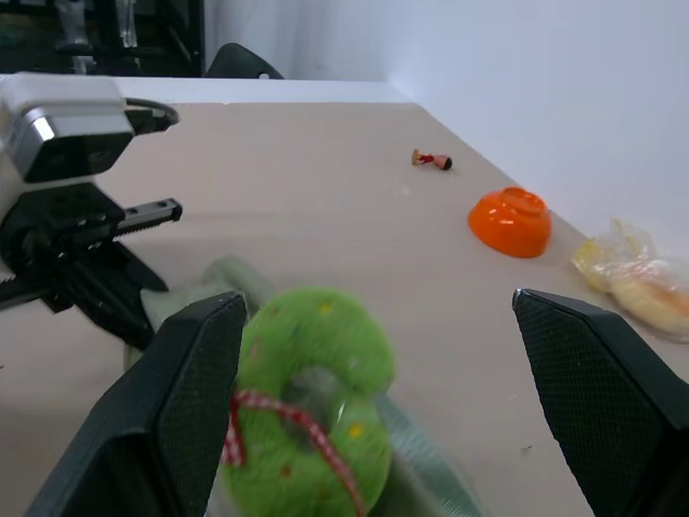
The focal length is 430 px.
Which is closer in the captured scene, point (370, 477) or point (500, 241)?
point (370, 477)

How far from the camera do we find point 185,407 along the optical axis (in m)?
0.07

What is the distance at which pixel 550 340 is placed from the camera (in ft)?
0.28

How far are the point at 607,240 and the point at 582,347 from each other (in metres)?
0.54

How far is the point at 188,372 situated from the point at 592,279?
543 millimetres

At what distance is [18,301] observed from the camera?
8.02 inches

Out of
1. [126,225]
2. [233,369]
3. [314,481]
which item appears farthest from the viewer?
[126,225]

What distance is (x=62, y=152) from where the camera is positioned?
180mm

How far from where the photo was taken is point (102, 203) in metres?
0.22

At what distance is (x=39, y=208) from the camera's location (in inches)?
7.73

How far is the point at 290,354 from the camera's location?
169 mm

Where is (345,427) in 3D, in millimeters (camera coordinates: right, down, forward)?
(2, 64, 162)

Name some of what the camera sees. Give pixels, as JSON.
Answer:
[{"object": "keychain", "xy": [313, 432]}]

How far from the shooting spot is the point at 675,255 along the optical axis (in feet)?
1.64

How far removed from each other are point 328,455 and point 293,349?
41 millimetres

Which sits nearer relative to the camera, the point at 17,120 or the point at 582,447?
the point at 582,447

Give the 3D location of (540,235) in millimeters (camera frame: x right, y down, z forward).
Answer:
(248, -29, 519)

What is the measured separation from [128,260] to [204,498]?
0.18 meters
